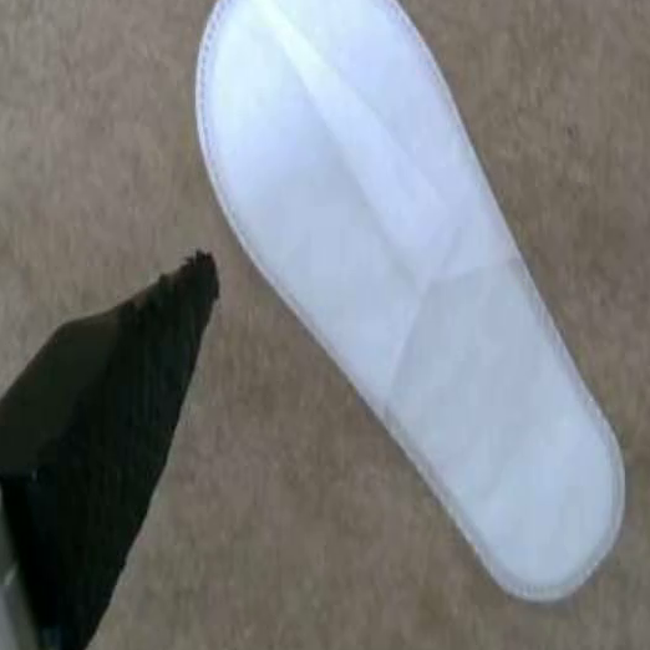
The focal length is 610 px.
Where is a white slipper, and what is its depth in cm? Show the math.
Pixel: (351, 187)
Edge pixels: (307, 326), (509, 230)
Apparent size = sqrt((509 - 307)^2 + (326 - 230)^2) = 224 px
True size: about 10.8 cm
Distance from the camera = focal length * true size / apparent size = 610 * 10.8 / 224 = 29.4 cm
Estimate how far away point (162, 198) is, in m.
0.285
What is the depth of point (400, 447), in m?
0.315
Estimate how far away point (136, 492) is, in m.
0.095
